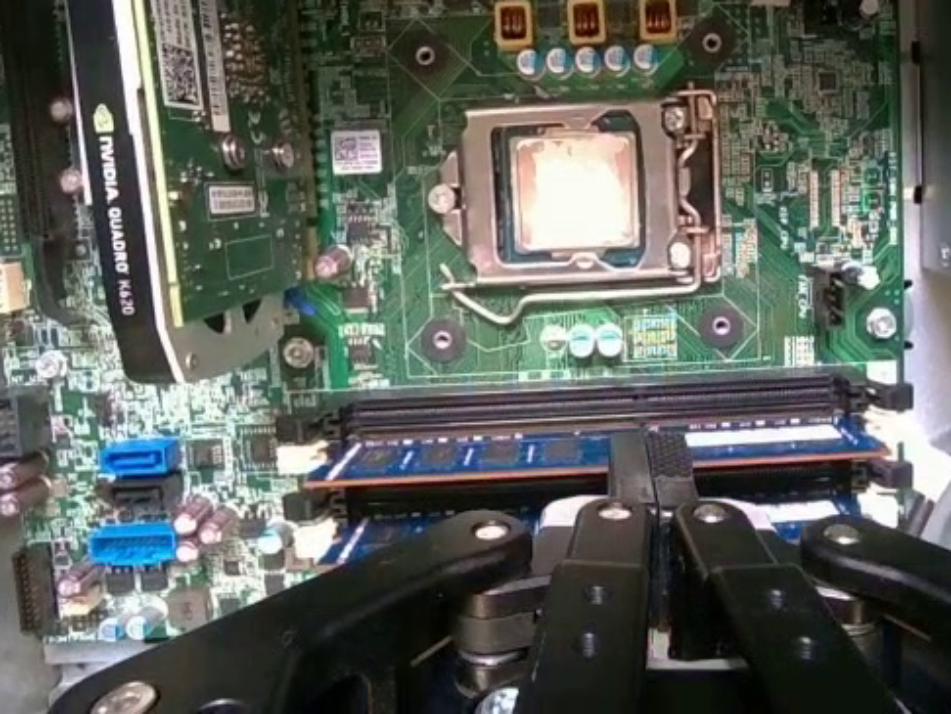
1. What would a ruler say the processor socket @ (x=593, y=200) is, lengthwise, in m? Format: JSON
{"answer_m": 0.073}
2. 0.032m: is the processor socket @ (x=593, y=200) wider than that? Format: JSON
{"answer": true}
